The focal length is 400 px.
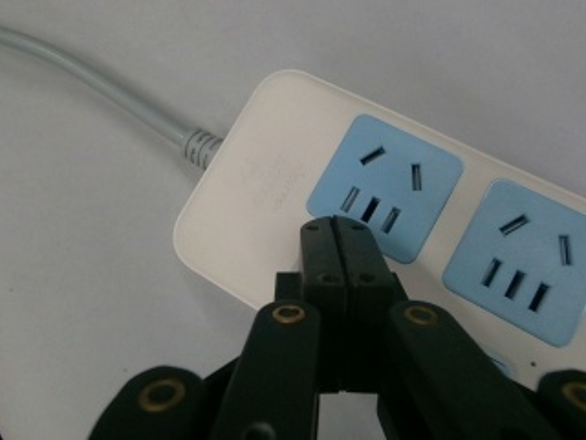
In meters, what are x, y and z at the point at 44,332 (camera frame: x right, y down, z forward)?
(-0.094, 0.043, 0.148)

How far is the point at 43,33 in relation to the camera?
0.568 ft

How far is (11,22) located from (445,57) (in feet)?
0.616

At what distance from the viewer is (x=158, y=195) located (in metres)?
0.151

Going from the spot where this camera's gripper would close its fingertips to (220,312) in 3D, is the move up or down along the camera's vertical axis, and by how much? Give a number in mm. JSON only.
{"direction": "down", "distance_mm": 24}

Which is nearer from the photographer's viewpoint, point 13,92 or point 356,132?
point 356,132

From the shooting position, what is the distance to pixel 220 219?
11.5cm

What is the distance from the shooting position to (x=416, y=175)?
10.8 cm

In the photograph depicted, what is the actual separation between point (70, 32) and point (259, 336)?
17.4cm

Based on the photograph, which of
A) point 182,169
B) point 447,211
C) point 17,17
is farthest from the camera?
point 17,17

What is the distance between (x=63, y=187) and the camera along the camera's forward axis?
0.518 feet

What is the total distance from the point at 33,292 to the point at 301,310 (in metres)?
0.132

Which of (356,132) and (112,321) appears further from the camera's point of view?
(112,321)

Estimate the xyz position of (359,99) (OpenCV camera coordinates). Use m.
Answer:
(0.019, -0.034, 0.114)

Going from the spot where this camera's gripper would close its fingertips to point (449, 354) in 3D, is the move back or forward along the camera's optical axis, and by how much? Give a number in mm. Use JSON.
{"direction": "back", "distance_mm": 54}

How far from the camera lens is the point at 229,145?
11.9 cm

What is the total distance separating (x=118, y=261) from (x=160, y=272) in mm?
18

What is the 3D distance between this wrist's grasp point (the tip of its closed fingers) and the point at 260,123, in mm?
41

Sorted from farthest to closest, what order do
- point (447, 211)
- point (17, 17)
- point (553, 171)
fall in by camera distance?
point (17, 17) → point (553, 171) → point (447, 211)

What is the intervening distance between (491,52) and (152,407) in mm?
151

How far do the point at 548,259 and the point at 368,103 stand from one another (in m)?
0.062

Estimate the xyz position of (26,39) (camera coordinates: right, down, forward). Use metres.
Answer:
(-0.114, -0.077, 0.168)

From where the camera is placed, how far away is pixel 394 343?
6.5cm

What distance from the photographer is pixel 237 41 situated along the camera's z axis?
157 millimetres

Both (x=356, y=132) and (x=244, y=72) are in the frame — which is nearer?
(x=356, y=132)

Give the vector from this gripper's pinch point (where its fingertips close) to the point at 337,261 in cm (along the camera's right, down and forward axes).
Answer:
(0.1, 0.0, -3.4)

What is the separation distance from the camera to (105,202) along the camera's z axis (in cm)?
15.4
